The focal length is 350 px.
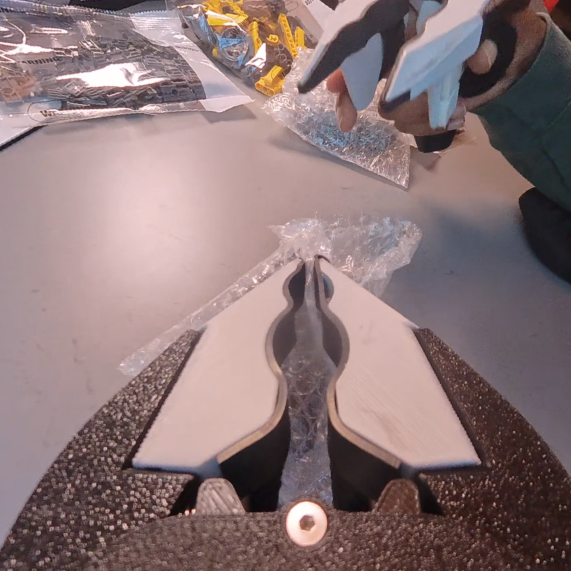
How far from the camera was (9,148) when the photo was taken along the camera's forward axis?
0.266 meters

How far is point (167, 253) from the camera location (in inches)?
9.44

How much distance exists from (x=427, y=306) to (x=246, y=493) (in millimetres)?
222

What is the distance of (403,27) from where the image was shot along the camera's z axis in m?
0.227

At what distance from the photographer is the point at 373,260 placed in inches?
6.18

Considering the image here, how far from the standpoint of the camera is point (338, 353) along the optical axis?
9.8cm

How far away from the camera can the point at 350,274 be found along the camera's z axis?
159mm

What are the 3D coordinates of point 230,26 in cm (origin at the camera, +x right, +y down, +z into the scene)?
(-5.3, -26.3, 38.2)

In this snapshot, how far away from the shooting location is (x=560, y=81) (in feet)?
0.878

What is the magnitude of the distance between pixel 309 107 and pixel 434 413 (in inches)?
12.60

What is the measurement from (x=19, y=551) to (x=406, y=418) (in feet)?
0.220

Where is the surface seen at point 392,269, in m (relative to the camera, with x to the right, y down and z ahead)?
(0.051, -0.007, 0.160)

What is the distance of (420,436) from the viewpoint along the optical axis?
0.215 ft

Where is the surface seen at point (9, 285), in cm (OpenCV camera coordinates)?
(-14.7, 0.1, 20.6)

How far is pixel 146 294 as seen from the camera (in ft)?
0.718

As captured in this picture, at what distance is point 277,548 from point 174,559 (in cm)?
1.4

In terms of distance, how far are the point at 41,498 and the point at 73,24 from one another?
16.44 inches
